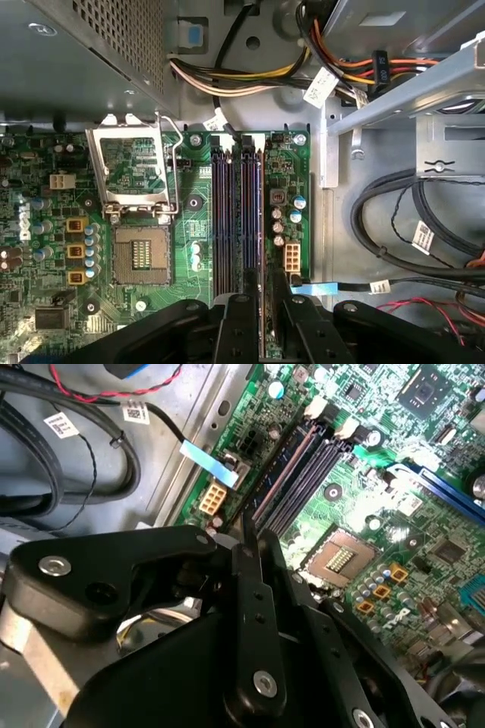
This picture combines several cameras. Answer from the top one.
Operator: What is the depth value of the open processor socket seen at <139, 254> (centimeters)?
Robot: Approximately 21.0 cm.
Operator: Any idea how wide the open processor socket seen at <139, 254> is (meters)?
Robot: roughly 0.040 m
